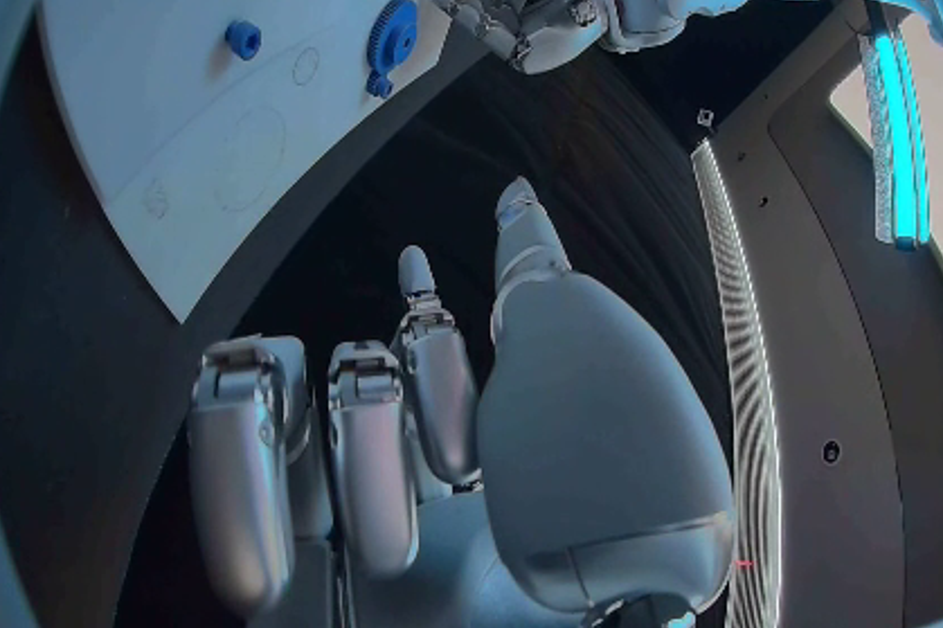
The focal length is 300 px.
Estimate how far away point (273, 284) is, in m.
0.268
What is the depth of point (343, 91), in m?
0.214
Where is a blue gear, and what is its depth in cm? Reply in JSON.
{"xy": [390, 30], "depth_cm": 20.5}
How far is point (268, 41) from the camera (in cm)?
11.5
